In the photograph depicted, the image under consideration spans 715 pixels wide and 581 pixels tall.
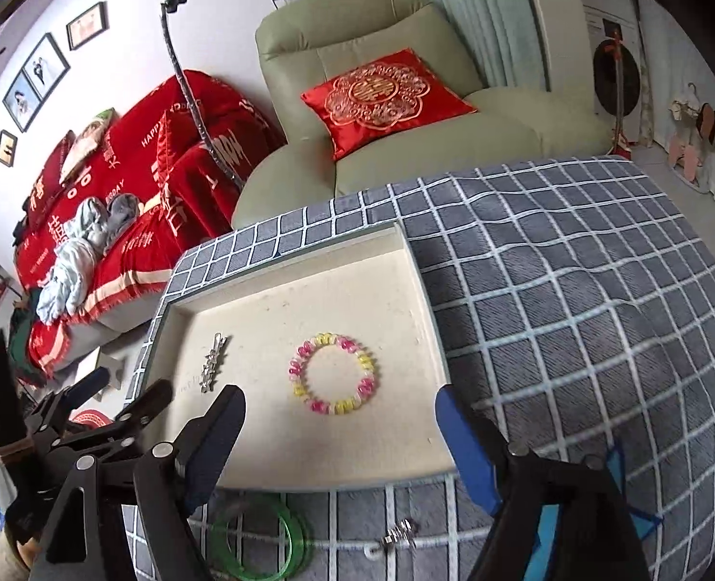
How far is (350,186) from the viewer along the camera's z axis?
612 mm

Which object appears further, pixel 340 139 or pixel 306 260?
pixel 340 139

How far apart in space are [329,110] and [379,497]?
914 mm

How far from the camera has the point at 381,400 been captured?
20.1 centimetres

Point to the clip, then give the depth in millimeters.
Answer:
(213, 364), 266 millimeters

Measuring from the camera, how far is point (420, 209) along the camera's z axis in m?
0.33

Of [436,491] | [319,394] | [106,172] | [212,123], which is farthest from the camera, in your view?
[106,172]

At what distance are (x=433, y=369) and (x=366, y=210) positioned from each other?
22.1 cm

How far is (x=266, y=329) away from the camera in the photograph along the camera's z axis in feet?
0.91

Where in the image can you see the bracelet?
(333,374)

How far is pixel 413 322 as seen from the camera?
0.23m

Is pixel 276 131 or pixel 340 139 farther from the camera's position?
pixel 276 131

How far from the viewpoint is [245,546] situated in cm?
15.0

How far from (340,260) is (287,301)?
6.7 cm

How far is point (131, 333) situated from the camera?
4.524ft

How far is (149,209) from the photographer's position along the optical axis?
1106mm

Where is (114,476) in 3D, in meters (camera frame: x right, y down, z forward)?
(-0.072, 0.054, 0.052)

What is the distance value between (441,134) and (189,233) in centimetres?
75.3

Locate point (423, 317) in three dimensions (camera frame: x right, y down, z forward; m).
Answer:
(0.052, 0.021, 0.233)
